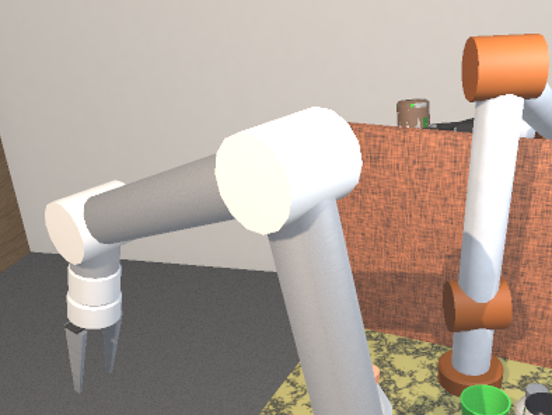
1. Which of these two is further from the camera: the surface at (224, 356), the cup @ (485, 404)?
The surface at (224, 356)
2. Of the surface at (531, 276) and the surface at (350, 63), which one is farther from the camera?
The surface at (350, 63)
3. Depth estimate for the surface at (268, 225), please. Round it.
Approx. 54 cm
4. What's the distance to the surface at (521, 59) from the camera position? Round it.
Approx. 82 cm
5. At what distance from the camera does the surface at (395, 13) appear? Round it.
Approx. 269 cm
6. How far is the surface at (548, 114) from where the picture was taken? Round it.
Approx. 104 cm
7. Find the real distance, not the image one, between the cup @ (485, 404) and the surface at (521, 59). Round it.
Approx. 51 cm
